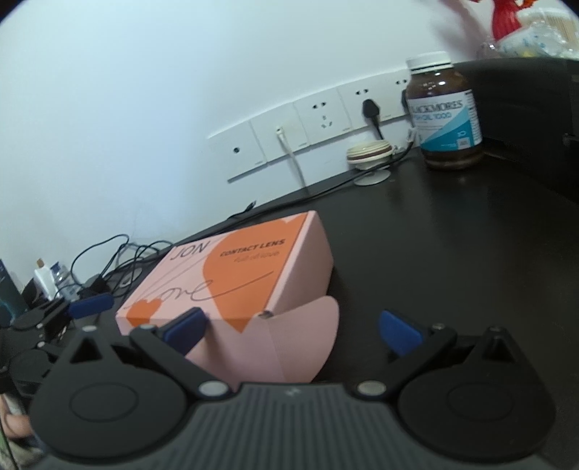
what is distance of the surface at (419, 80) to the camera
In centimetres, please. 27.6 centimetres.
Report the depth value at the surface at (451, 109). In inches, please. 10.3 inches.
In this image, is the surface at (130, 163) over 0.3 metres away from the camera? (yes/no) Yes.
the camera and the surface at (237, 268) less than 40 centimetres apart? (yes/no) Yes.
